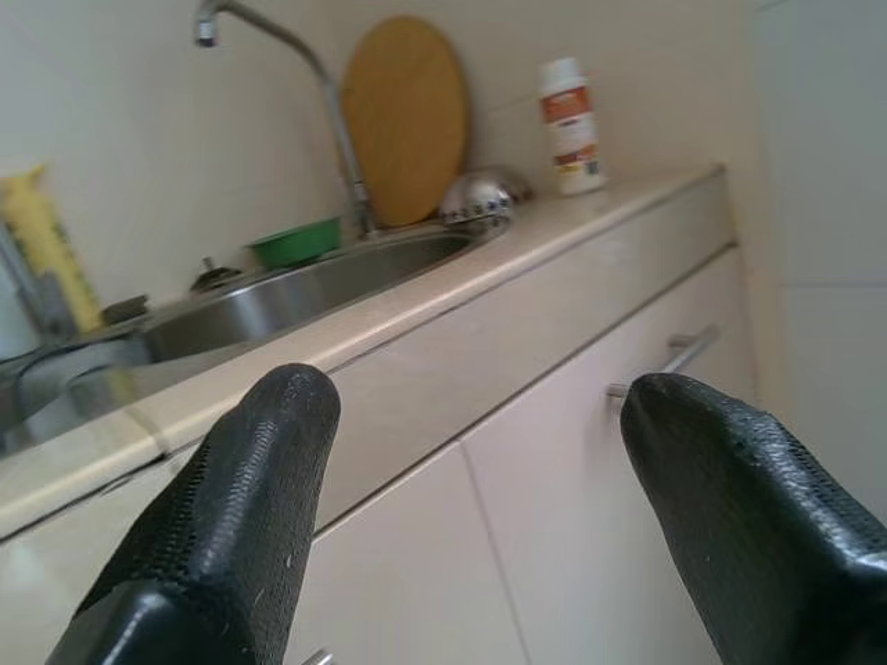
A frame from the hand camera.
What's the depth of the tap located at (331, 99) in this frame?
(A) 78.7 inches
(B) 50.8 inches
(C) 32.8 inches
(C) 32.8 inches
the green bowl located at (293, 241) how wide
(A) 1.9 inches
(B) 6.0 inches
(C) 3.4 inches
(A) 1.9 inches
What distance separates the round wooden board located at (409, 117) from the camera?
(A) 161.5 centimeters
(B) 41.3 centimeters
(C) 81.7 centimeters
(C) 81.7 centimeters
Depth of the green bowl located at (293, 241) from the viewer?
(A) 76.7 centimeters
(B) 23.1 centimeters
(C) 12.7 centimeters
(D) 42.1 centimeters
(A) 76.7 centimeters
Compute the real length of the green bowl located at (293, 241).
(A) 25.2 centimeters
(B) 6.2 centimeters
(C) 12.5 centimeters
(C) 12.5 centimeters
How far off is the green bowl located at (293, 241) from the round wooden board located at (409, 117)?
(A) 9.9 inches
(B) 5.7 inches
(A) 9.9 inches
